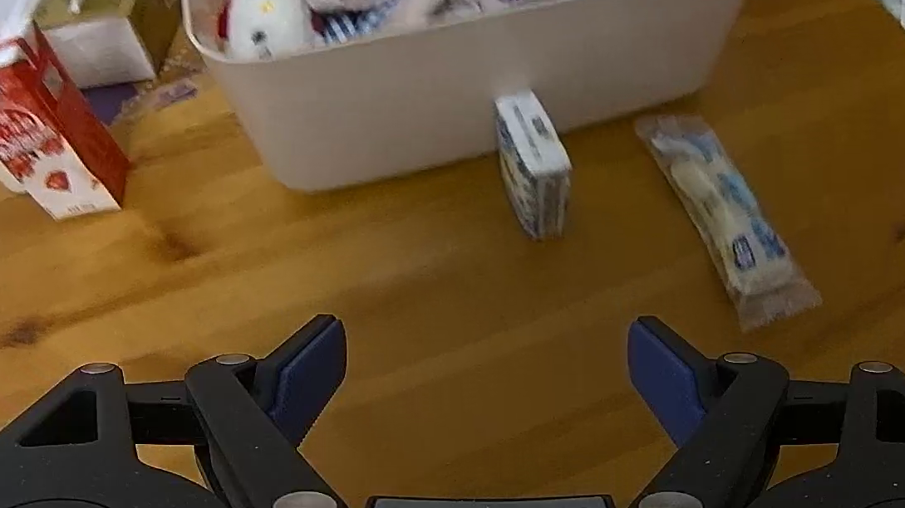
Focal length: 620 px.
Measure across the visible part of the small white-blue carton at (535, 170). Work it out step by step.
Real span: about 7.7 cm
Edge pixels: (517, 94), (552, 236)
Span in pixels = sqrt((552 - 517)^2 + (236 - 94)^2) = 146 px
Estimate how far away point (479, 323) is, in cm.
30.5
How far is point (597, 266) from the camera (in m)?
0.321
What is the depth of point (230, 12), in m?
0.299
